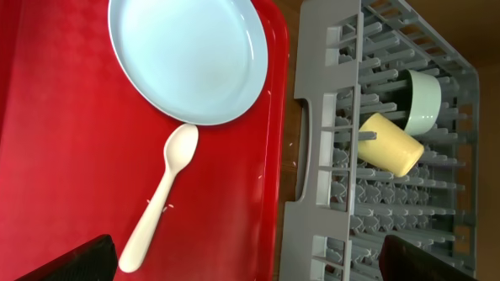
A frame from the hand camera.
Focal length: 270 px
the light-blue plate near <188, 43> separation from fingertips (centimetres) = 27.2
the white spoon near <179, 147> lateral displacement from the jaws (centimetres; positive means right) = -7.5
the white spoon near <179, 147> offset from the jaw tips along pointing direction (centimetres) = 19.3
